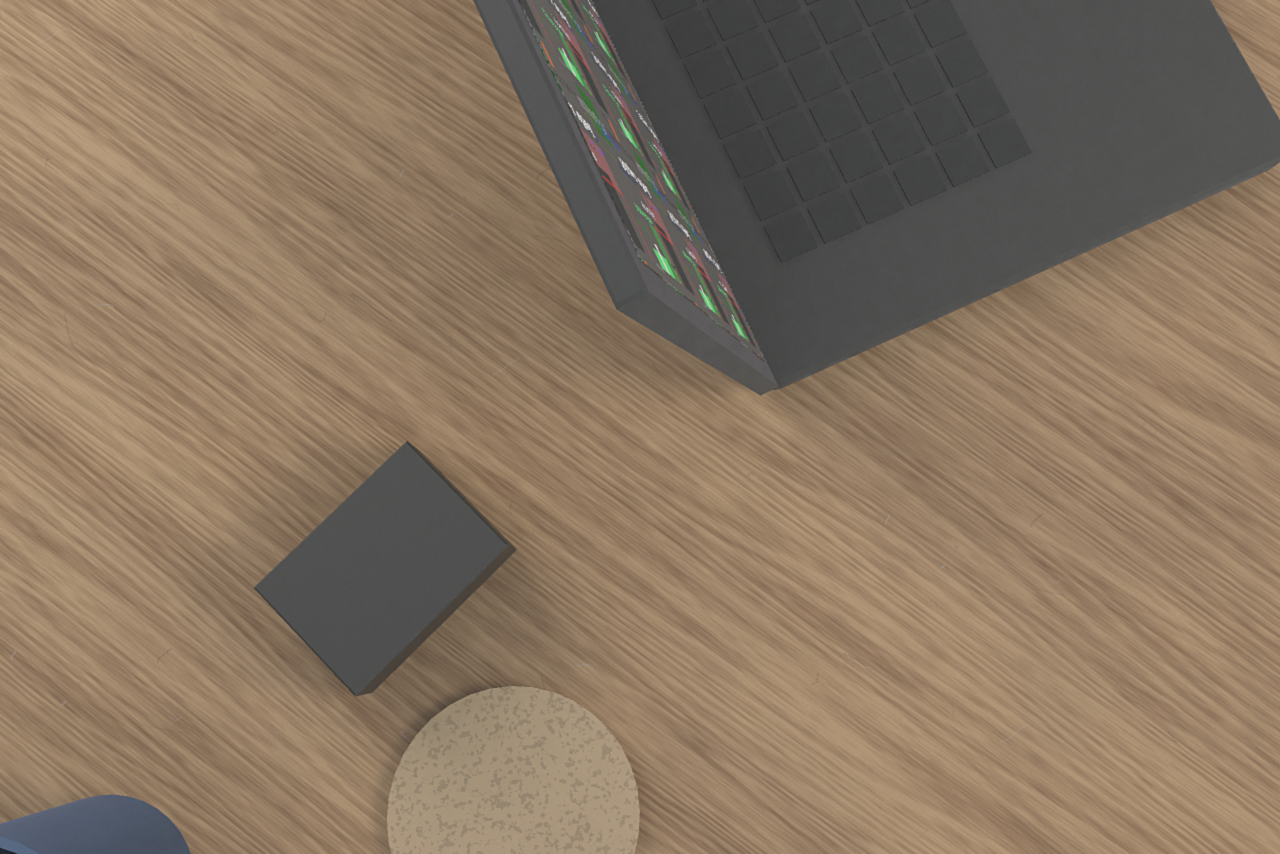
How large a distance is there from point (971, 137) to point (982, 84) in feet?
0.08

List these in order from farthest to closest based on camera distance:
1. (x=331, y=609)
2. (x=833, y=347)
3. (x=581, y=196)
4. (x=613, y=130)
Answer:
(x=833, y=347), (x=331, y=609), (x=613, y=130), (x=581, y=196)

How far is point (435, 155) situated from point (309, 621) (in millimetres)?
196

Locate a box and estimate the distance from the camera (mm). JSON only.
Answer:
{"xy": [385, 570], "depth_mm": 430}

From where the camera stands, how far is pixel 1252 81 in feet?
1.57

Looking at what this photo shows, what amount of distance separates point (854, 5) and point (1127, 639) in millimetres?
275

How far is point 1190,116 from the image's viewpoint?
18.72 inches

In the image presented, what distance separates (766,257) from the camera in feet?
1.53

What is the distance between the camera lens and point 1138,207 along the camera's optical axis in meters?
0.47

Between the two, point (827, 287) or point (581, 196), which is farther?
point (827, 287)

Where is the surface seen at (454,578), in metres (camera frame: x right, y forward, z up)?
(-0.068, 0.429, -0.055)

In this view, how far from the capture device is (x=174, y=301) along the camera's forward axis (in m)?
0.48

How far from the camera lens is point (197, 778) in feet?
1.46

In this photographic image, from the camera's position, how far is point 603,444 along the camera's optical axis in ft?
1.53

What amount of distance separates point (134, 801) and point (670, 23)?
0.37 m

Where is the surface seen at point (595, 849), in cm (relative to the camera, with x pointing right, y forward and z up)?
(-1.6, 43.6, -15.6)

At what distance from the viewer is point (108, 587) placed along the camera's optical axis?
45.8 cm

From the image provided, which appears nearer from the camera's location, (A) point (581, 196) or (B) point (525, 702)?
(A) point (581, 196)
